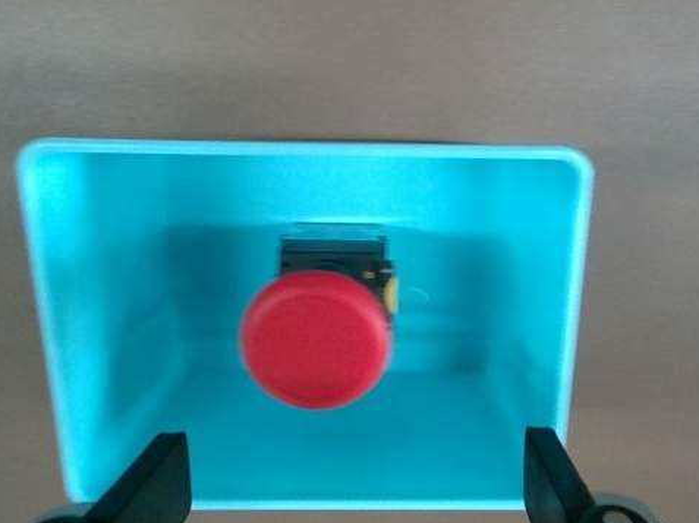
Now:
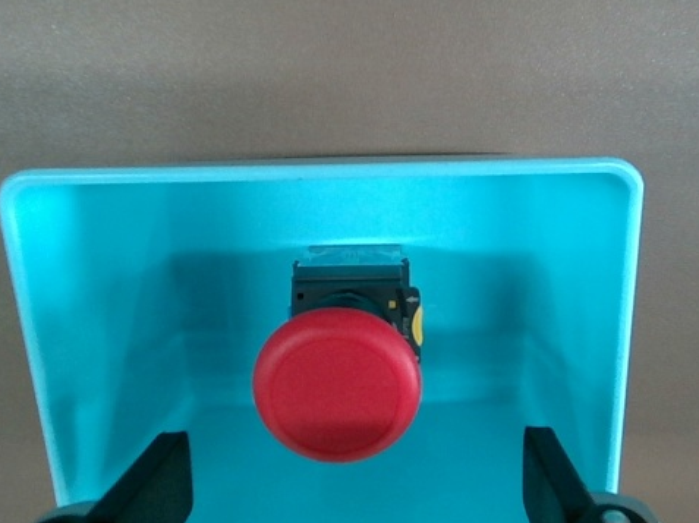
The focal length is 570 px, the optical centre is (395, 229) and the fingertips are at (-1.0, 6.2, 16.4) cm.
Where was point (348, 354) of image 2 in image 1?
[327, 312]
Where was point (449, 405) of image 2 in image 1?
[420, 374]
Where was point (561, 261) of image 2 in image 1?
[521, 243]
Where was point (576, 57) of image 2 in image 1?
[546, 58]
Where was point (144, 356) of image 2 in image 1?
[141, 318]
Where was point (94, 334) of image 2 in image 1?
[98, 294]
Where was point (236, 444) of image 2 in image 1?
[224, 402]
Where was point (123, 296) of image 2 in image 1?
[124, 261]
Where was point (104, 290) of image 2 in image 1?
[108, 254]
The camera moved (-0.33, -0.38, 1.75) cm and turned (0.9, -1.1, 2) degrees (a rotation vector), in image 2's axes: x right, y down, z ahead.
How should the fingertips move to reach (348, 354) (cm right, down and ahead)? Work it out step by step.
Match in image 1: (327, 312)
Lens distortion: small
Without the rotation = (327, 312) rotated by (-0.9, 1.1, -2) degrees = (341, 323)
Parallax in y = 323 - 354 = -31 px
Pixels from centre = 323 - 229 = 94 px
Depth = (focal length · move down - pixels from centre · move ahead) / parallax = (570 · (-0.38) - 94 · 1.75) / (-31) = (-216.6 - 164.5) / (-31) = -381.1 / (-31) = 12.3 cm
Right of the camera = (x - centre x) · depth / focal length = (348 - 395) · 12.3 / 570 = -1.0 cm
Down from the camera = (y - centre y) · depth / focal length = (354 - 229) · 12.3 / 570 = 2.7 cm
From the fingertips = (right, down, depth) - fingertips = (-1.0, 2.7, 12.3) - (-1.0, 6.2, 16.4) = (0.0, -3.5, -4.1) cm
Between the fingers? no
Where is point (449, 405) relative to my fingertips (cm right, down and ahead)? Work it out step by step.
Match in image 1: (420, 374)
Lens distortion: small
Without the rotation = (420, 374) rotated by (-0.9, 1.1, -2) degrees = (436, 383)
Parallax in y = 383 - 405 = -22 px
Pixels from centre = 383 - 229 = 154 px
Depth = (focal length · move down - pixels from centre · move ahead) / parallax = (570 · (-0.38) - 154 · 1.75) / (-22) = (-216.6 - 269.5) / (-22) = -486.1 / (-22) = 22.1 cm
Right of the camera = (x - centre x) · depth / focal length = (449 - 395) · 22.1 / 570 = 2.1 cm
Down from the camera = (y - centre y) · depth / focal length = (405 - 229) · 22.1 / 570 = 6.8 cm
From the fingertips = (right, down, depth) - fingertips = (2.1, 6.8, 22.1) - (-1.0, 6.2, 16.4) = (3.1, 0.6, 5.7) cm
Between the fingers? no
